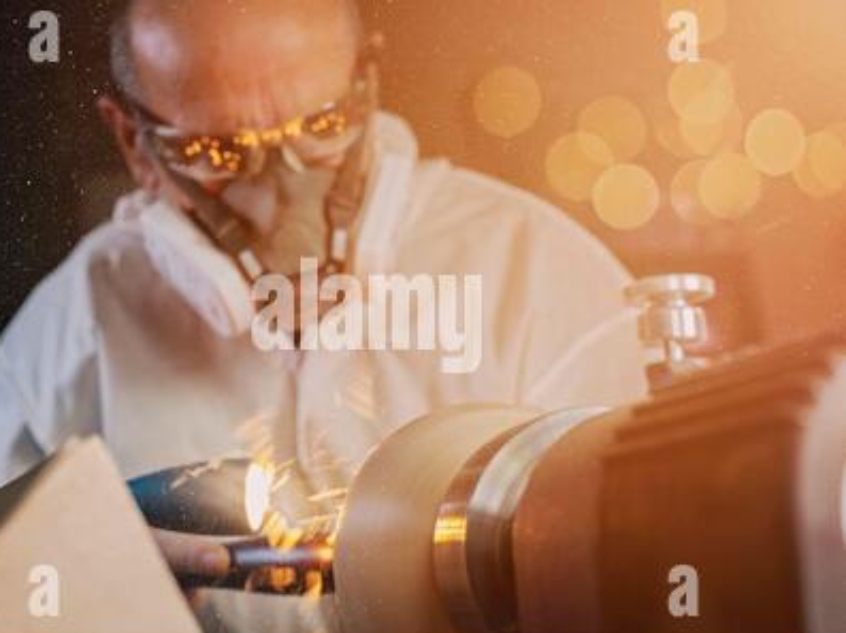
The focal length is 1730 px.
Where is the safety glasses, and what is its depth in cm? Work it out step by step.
Location: (261, 143)
Edge pixels: (156, 154), (367, 120)
Size in pixels = sqrt((367 - 156)^2 + (154 - 120)^2) = 214 px
True size: about 15.0 cm
Distance = focal length * true size / size in pixels = 1730 * 15.0 / 214 = 121.3 cm
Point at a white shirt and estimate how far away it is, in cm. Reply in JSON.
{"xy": [295, 403], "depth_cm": 120.7}
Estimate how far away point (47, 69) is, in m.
1.228
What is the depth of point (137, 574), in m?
0.988
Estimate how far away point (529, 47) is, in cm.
124.7
